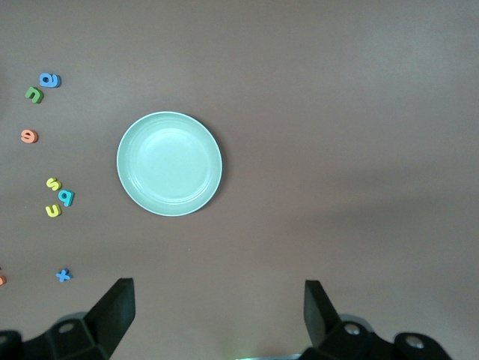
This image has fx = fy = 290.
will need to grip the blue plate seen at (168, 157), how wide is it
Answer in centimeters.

19.8cm

